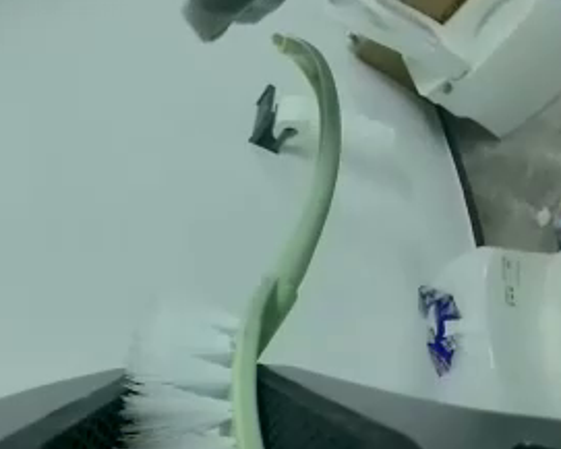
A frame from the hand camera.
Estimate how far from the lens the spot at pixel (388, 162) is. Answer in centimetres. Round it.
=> 117 cm.
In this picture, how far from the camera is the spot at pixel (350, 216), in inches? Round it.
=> 37 in.
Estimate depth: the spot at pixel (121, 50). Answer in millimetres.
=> 788 mm.
